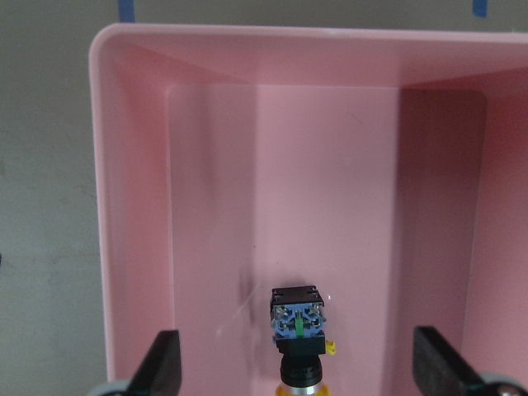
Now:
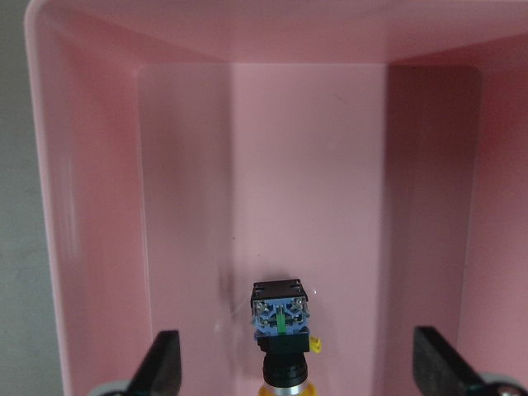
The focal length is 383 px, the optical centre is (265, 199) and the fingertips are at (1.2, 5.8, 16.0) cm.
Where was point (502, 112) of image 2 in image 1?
[505, 133]
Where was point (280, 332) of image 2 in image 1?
[298, 335]
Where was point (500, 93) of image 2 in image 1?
[504, 116]
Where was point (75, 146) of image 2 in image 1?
[124, 161]
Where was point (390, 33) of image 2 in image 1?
[403, 61]
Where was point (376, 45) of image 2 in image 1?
[390, 71]
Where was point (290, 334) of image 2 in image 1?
[308, 337]
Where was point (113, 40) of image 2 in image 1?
[155, 65]
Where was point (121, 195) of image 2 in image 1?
[154, 204]
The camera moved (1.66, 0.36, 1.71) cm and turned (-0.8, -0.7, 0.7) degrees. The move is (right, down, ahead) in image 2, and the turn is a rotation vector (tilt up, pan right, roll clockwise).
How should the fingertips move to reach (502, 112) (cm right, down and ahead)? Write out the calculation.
Match in image 1: (505, 133)
Lens distortion: small
Corrected for the turn = (505, 133) rotated by (0.8, 0.7, -0.7) degrees = (511, 124)
Parallax in y = 124 - 112 = 12 px
Pixels from centre = 124 - 199 = -75 px
Depth = (focal length × move down - pixels from centre × move ahead) / parallax = (383 × 0.36 - (-75) × 1.71) / 12 = (137.88 - (-128.25)) / 12 = 266.13 / 12 = 22.2 cm
Right of the camera = (x - centre x) × depth / focal length = (502 - 265) × 22.2 / 383 = 13.7 cm
Down from the camera = (y - centre y) × depth / focal length = (112 - 199) × 22.2 / 383 = -5.0 cm
Offset = (right, down, depth) - fingertips = (13.7, -5.0, 22.2) - (1.2, 5.8, 16.0) = (12.5, -10.8, 6.2) cm
If I closed now, would that point be between the fingertips? no
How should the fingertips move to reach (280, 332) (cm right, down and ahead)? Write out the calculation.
Match in image 1: (298, 335)
Lens distortion: small
Corrected for the turn = (298, 335) rotated by (0.8, 0.7, -0.7) degrees = (304, 329)
Parallax in x = 304 - 280 = 24 px
Pixels from centre = 304 - 265 = 39 px
Depth = (focal length × move right - pixels from centre × move ahead) / parallax = (383 × 1.66 - 39 × 1.71) / 24 = (635.78 - 66.69) / 24 = 569.09 / 24 = 23.7 cm
Right of the camera = (x - centre x) × depth / focal length = (280 - 265) × 23.7 / 383 = 0.9 cm
Down from the camera = (y - centre y) × depth / focal length = (332 - 199) × 23.7 / 383 = 8.2 cm
Offset = (right, down, depth) - fingertips = (0.9, 8.2, 23.7) - (1.2, 5.8, 16.0) = (-0.3, 2.4, 7.7) cm
If I closed now, would that point be between the fingertips? no
